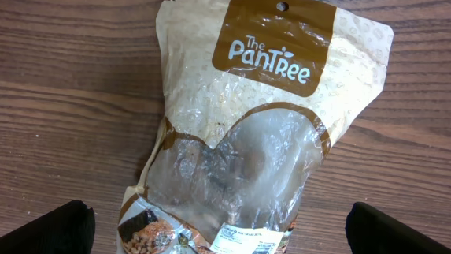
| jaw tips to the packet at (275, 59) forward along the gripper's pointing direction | 9.2 centimeters |
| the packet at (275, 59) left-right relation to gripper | Right |
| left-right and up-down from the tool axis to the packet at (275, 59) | 4.0 centimeters to the right, then 3.9 centimeters up |
